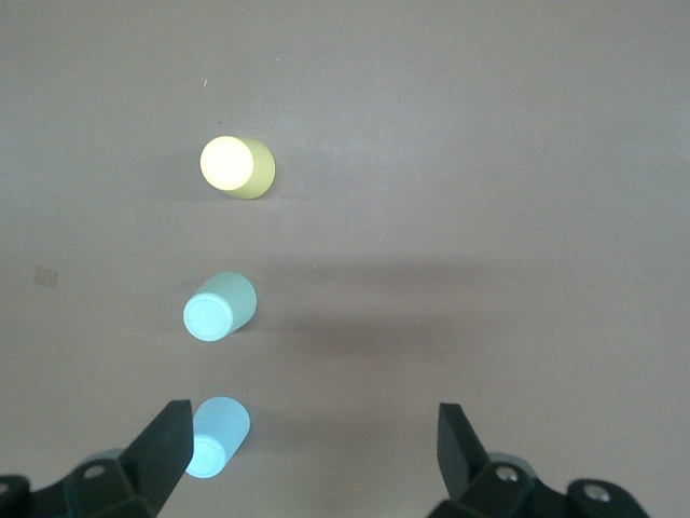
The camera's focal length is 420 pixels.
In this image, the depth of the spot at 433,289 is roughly 546 millimetres.
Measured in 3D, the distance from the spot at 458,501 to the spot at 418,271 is 454 millimetres.
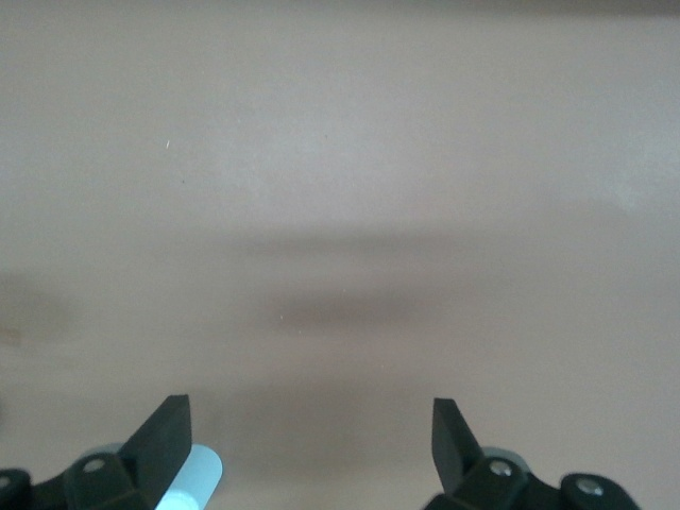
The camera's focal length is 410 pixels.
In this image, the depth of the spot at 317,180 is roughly 524 millimetres.
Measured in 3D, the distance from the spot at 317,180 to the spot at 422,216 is 145 millimetres.
